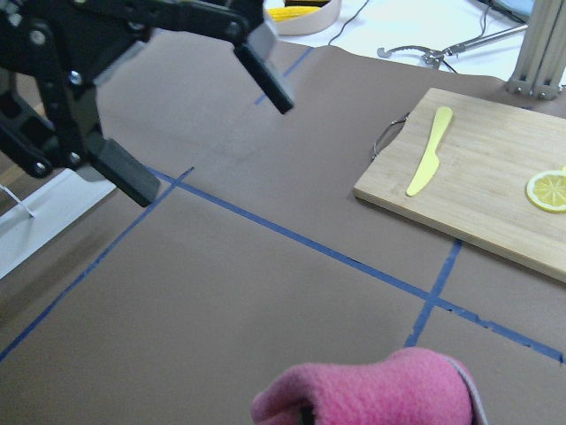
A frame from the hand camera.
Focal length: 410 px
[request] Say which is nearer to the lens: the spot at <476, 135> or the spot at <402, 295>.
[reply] The spot at <402, 295> is nearer the lens.
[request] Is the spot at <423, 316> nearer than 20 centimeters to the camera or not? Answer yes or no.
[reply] no
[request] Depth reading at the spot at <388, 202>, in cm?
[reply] The depth is 51.6 centimeters.
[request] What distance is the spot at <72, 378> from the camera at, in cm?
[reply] 45.7 centimeters or so.
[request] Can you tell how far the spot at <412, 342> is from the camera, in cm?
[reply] 41.6 centimeters from the camera.
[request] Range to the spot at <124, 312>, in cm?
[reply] Approximately 50.0 centimeters.
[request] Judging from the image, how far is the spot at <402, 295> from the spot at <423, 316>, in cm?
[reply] Just about 3.1 centimeters.
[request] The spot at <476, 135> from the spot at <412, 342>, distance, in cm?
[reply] Around 30.6 centimeters, point to point.
